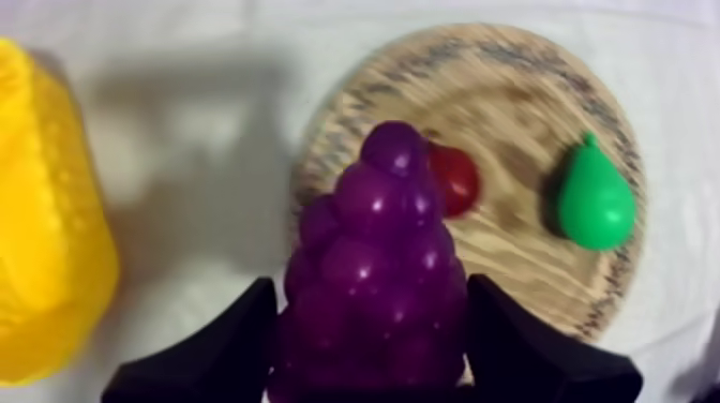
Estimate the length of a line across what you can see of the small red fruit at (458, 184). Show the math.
True span ~ 4.5 cm
Endpoints: (447, 147), (466, 211)
Apparent span = sqrt((466 - 447)**2 + (211 - 147)**2) = 67 px
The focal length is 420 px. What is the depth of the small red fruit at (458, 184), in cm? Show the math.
Depth = focal length * true span / apparent span = 420 * 4.5 / 67 = 28.2 cm
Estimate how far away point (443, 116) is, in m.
0.312
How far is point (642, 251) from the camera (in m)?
0.337
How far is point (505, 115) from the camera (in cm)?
31.7
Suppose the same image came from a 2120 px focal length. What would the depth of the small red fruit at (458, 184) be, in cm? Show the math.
Depth = focal length * true span / apparent span = 2120 * 4.5 / 67 = 142.4 cm
